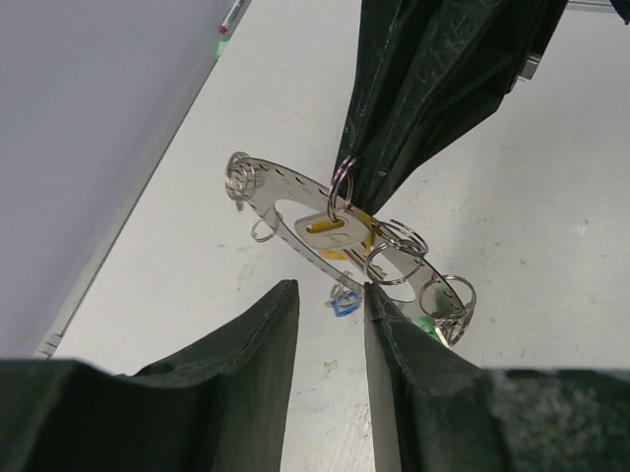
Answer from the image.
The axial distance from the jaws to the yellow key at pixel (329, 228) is 0.020 meters.
